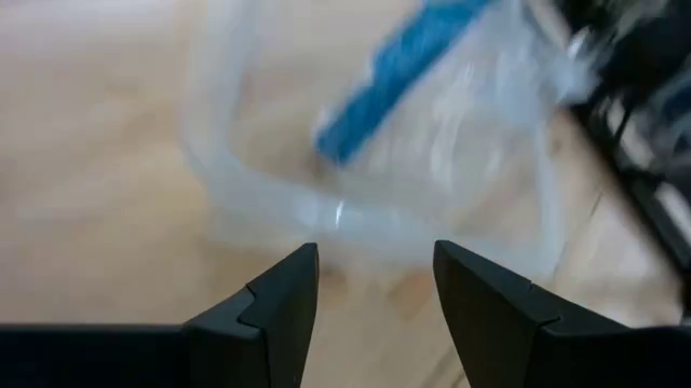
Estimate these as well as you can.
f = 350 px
What's the range from the camera to pixel (334,223) in metres? -> 0.291
From the viewpoint of this shot, is pixel (520,358) under 0.04 meters away? -> No
Compare the depth of pixel (662,22) and pixel (395,288). Which is farther? -> pixel (662,22)
Which one is closer to the lens, pixel (500,51) or pixel (393,317), in this image? -> pixel (393,317)
How far away from the viewer does pixel (102,216) sit in metres? -> 0.216
